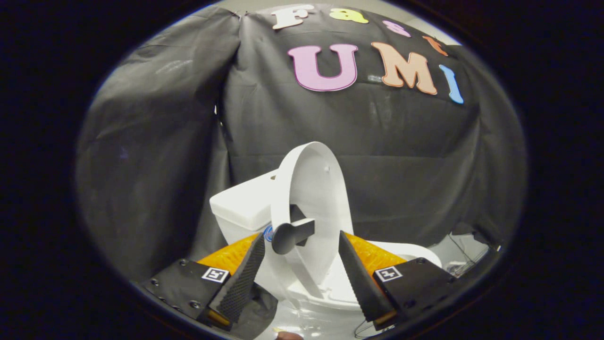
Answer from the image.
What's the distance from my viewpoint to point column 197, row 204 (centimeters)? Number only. 42.9
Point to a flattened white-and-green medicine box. not in frame
